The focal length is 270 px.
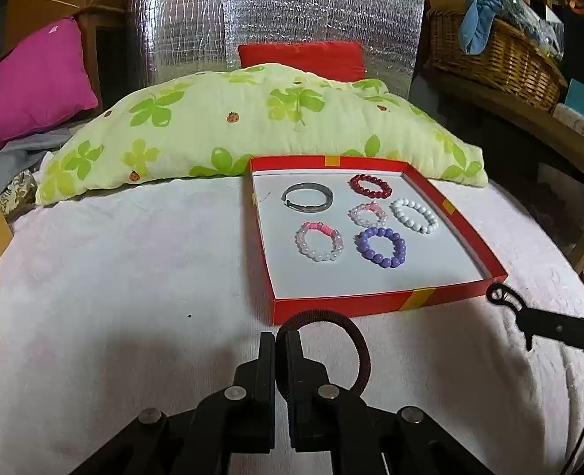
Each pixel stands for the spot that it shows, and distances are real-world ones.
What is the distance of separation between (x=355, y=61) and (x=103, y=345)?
3.269 ft

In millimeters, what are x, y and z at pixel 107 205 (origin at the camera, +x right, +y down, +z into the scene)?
(-269, -56, 333)

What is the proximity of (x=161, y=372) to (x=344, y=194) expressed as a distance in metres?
0.30

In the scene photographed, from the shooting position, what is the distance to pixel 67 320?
0.18m

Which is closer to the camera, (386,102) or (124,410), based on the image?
(124,410)

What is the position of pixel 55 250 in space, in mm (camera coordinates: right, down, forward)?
(-300, 6, 250)

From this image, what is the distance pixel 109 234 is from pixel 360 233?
29.7 cm

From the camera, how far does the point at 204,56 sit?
2.498ft

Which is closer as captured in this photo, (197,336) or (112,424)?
(112,424)

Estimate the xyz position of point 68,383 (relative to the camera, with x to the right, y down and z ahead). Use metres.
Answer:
(-0.176, 0.110, 0.136)

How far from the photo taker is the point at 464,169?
458 millimetres

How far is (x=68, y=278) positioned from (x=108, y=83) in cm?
79.7

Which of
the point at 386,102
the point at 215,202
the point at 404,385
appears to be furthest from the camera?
the point at 386,102

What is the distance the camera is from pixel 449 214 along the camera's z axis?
1.108 feet

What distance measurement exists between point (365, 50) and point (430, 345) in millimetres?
977

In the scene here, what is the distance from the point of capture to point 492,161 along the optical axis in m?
0.85

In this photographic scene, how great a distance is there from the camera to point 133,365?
16.4 cm

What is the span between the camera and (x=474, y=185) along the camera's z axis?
1.630 feet

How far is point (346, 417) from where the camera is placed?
0.06m

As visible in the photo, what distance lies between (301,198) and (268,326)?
0.19 metres

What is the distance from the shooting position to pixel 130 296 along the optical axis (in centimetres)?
21.4

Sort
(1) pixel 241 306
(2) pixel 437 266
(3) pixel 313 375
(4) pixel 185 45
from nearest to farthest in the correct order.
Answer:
(3) pixel 313 375 → (1) pixel 241 306 → (2) pixel 437 266 → (4) pixel 185 45
